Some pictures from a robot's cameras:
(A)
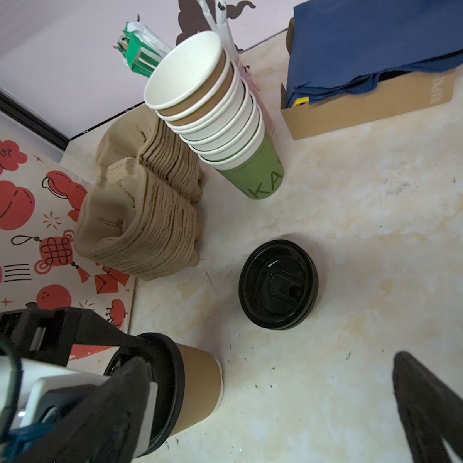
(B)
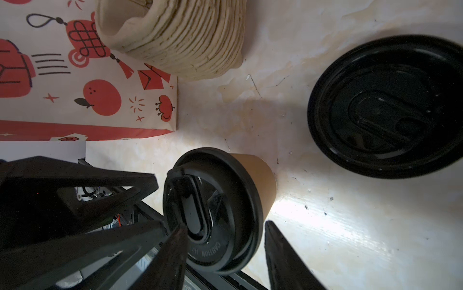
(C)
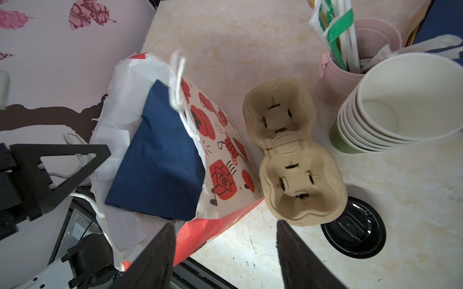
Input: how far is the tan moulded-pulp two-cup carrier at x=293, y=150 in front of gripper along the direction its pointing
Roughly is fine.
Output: Approximately 15 cm.
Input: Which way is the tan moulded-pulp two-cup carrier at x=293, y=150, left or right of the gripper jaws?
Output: Right.
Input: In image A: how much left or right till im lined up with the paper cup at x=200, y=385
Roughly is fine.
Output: Left by 7 cm.
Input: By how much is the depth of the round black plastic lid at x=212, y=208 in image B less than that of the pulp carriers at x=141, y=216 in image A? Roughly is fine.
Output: 17 cm.
